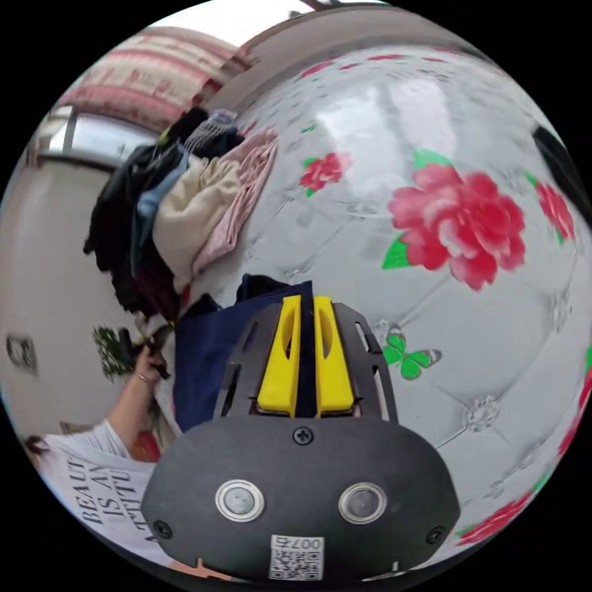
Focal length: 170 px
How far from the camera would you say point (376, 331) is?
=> About 17.2 cm from the camera.
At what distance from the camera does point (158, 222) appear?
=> 27.6 cm.
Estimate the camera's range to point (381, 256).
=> That's 17.9 cm.
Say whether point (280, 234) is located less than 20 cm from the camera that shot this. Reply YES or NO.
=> NO
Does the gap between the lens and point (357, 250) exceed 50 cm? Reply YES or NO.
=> NO
